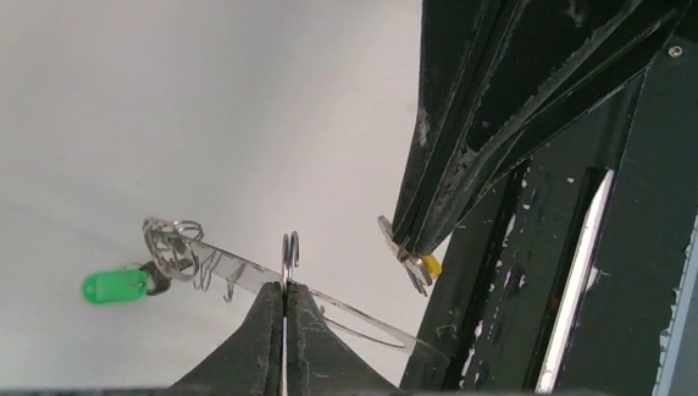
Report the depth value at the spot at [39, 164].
~15.1 in

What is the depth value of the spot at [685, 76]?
~16.6 in

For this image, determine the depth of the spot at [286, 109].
~16.0 in

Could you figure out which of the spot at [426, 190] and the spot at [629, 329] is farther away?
The spot at [629, 329]

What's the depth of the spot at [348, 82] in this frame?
~16.4 in

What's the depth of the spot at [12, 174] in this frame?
~15.0 in

